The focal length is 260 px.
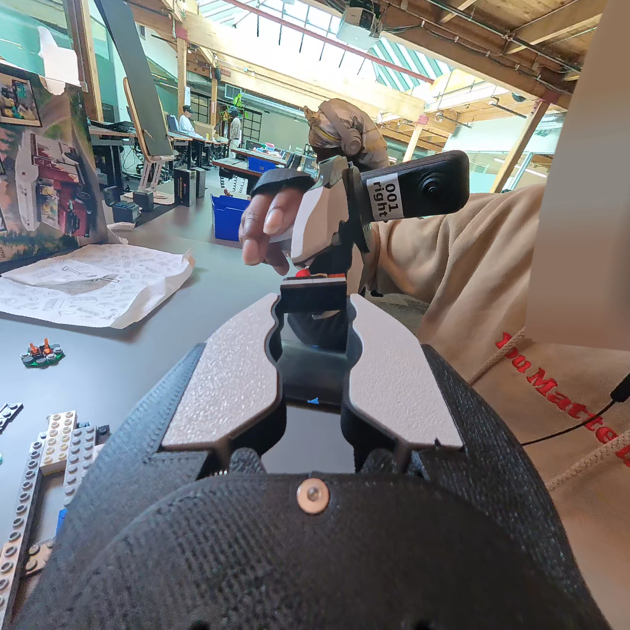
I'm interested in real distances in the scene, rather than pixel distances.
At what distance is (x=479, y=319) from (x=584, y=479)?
162 mm

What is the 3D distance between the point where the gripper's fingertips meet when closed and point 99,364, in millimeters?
295

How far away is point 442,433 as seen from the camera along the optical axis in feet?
0.214

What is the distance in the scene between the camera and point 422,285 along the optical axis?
0.412 m

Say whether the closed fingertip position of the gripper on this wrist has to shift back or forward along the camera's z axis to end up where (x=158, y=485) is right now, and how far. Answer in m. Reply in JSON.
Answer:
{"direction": "back", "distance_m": 0.090}

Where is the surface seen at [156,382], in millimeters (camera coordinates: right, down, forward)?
(-179, 76, 298)

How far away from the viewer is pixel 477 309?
1.015ft

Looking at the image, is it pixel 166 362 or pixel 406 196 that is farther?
pixel 166 362

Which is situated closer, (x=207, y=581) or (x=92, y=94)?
(x=207, y=581)

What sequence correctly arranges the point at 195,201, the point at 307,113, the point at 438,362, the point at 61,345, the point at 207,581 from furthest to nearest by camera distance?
the point at 195,201 → the point at 307,113 → the point at 61,345 → the point at 438,362 → the point at 207,581

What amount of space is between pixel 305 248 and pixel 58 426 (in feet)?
0.857

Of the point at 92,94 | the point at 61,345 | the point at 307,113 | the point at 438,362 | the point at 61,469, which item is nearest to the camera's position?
the point at 438,362

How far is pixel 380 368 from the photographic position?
8.4cm

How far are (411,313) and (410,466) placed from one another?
2577mm

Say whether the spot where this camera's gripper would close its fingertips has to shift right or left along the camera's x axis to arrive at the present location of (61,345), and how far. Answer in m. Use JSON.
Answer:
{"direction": "left", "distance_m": 0.297}

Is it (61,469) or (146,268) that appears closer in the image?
(61,469)

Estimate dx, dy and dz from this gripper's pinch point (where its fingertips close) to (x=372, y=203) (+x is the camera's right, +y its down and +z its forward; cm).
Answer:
(5.5, -9.6, 10.4)

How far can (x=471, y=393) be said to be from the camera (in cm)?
7.6

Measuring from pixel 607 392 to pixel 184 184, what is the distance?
1.296 meters

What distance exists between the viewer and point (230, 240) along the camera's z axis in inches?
33.91

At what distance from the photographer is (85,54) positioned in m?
3.546

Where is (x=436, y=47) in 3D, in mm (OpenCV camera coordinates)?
(1844, -4053, 4008)

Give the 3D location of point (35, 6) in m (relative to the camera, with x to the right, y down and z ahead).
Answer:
(-3.648, -4.030, 3.455)

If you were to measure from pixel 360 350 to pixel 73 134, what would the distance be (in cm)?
63.7

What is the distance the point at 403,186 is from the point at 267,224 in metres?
0.134

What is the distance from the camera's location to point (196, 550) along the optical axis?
0.141 ft

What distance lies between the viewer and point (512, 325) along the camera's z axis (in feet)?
0.896
